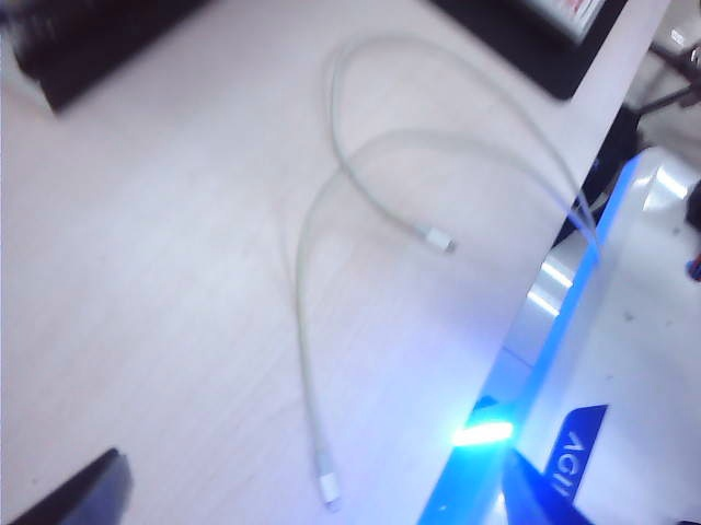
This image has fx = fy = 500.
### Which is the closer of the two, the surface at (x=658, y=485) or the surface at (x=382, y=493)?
surface at (x=382, y=493)

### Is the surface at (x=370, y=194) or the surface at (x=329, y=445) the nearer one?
surface at (x=329, y=445)

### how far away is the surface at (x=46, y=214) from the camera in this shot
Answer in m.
0.290

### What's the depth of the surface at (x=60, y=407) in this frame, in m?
0.260

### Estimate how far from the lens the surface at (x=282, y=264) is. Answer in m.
0.321

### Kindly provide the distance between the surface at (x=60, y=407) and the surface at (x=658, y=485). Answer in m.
0.382

